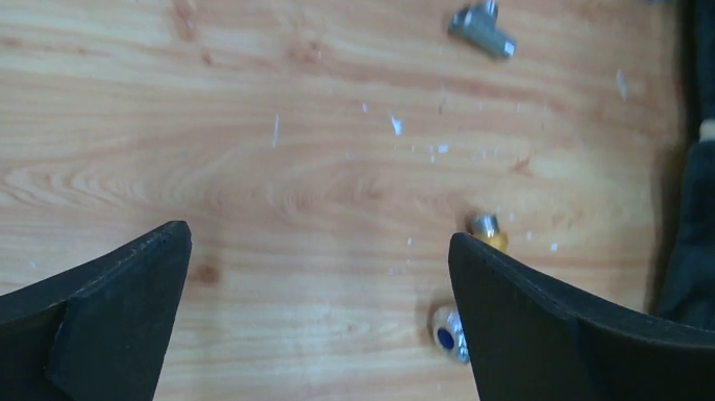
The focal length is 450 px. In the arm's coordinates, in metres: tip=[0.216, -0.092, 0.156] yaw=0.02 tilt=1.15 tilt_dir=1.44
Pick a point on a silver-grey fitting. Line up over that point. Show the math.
Silver-grey fitting: at (473, 23)
Where the gripper would land: (246, 267)
Offset right in the picture ≈ 0.164 m
Offset up in the picture ≈ 0.196 m
Picture right, in the arm's axes = (cos(yaw), sin(yaw)) = (cos(0.02), sin(0.02)) = (1.000, 0.020)
Picture up, in the arm's axes = (-sin(yaw), cos(yaw)) = (-0.020, 1.000)
Move = offset right × picture right + offset up × picture up = 0.164 × (1.000, 0.020) + 0.196 × (-0.020, 1.000) = (0.160, 0.199) m
New position = tip + move = (0.216, -0.092) + (0.160, 0.199) = (0.376, 0.107) m
Distance to move = √(0.160² + 0.199²) = 0.255 m
Already lined up (within 0.02 m)? 0.255 ≥ 0.02, so no
